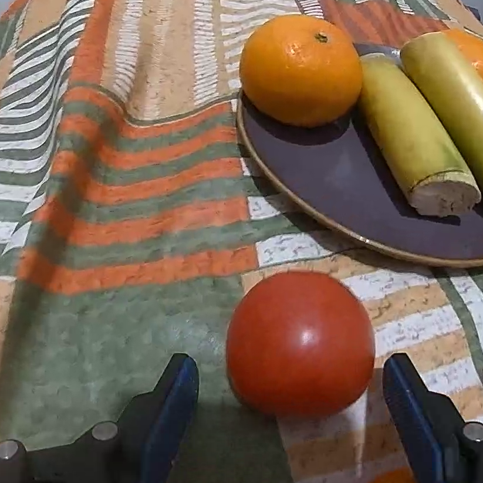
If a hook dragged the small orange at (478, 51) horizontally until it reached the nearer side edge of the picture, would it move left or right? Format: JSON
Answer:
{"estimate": "right"}
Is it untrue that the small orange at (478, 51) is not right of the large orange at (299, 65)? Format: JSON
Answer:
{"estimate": "yes"}
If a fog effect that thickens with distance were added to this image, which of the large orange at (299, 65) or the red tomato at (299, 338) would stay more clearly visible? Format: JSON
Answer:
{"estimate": "the red tomato"}
